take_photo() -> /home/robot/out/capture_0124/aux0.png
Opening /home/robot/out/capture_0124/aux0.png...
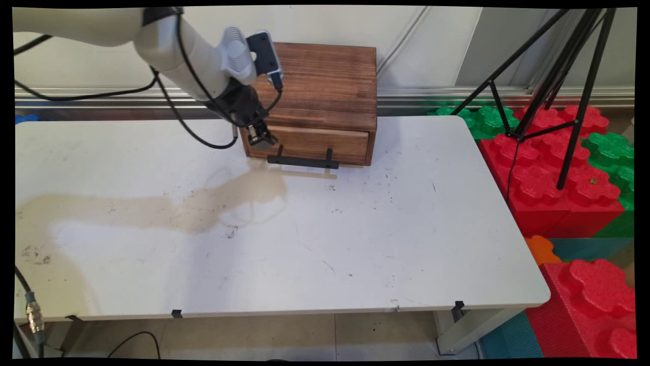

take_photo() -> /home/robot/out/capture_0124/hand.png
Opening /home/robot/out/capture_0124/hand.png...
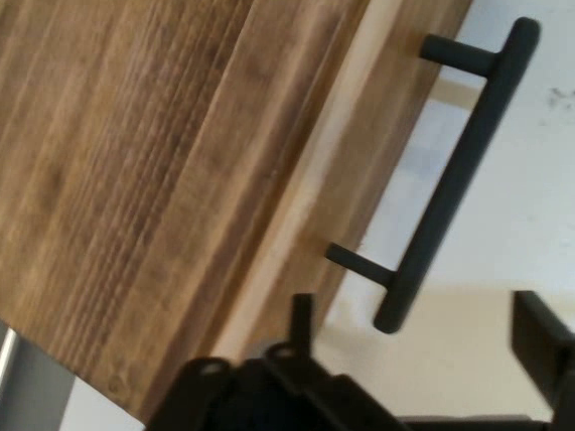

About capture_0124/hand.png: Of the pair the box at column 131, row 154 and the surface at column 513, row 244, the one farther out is the surface at column 513, row 244.
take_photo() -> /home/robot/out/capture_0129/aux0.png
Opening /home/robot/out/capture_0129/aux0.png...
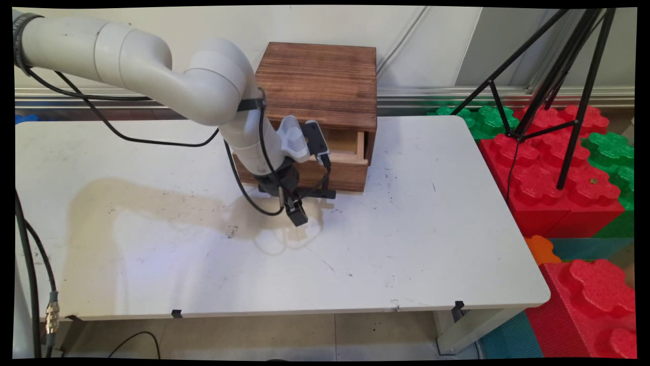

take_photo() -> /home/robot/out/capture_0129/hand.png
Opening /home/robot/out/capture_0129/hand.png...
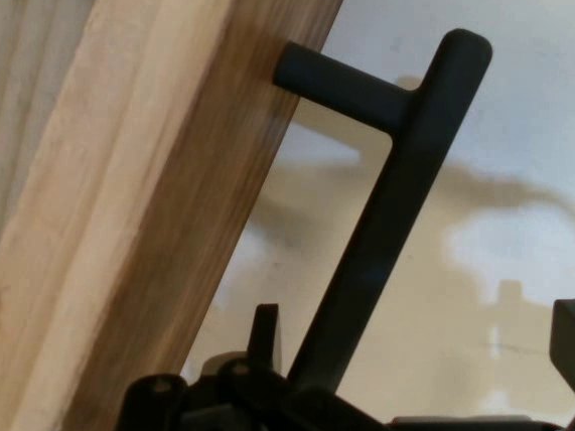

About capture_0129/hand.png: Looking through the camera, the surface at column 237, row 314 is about 254 millimeters away.
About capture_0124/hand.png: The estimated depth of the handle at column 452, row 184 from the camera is 316 millimeters.
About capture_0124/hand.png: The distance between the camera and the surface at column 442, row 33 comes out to 352 millimeters.
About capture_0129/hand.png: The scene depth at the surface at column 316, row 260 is 247 millimeters.
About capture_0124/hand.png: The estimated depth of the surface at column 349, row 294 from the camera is 404 millimeters.
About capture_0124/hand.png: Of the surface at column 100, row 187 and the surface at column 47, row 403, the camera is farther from the surface at column 47, row 403.
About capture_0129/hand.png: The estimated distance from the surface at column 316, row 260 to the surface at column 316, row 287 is 11 millimeters.
